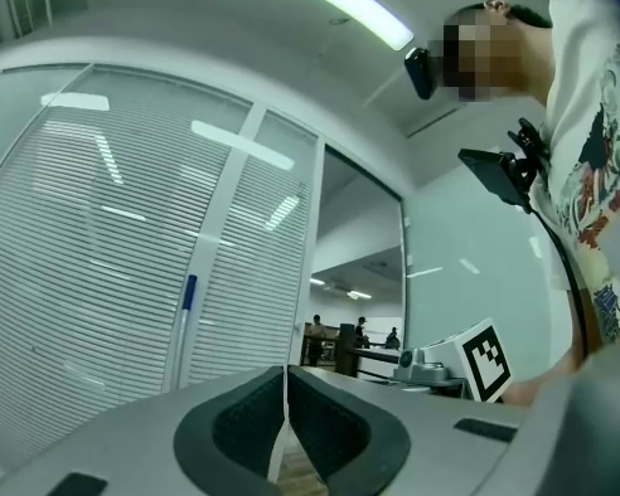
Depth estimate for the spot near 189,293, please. Roughly 570mm from the viewpoint.
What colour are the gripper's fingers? Black or dark grey
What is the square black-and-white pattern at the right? It is a fiducial marker on a white block-like device.
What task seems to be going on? Unclear; a person appears to be handling a gripper device.
